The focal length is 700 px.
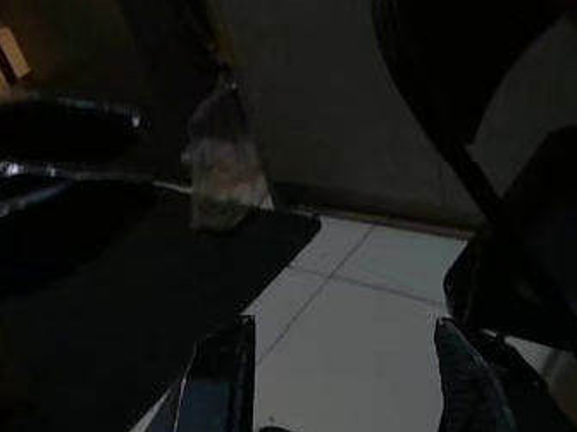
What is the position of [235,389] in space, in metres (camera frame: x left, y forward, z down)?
(0.007, 0.089, 0.022)

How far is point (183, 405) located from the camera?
8.5 centimetres

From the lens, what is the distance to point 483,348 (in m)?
0.096

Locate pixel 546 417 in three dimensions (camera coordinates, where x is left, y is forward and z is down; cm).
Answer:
(-2.9, 8.0, 2.3)

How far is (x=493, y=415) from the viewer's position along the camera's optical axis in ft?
0.276

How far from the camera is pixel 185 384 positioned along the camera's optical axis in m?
0.088

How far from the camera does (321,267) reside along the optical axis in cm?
132.1

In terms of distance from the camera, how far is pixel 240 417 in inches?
3.34

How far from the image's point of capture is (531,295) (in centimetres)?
63.2

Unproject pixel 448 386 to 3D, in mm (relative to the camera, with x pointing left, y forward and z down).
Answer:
(-23, 99, 24)

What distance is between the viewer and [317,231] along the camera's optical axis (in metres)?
1.419

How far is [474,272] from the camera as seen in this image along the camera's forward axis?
0.674 m
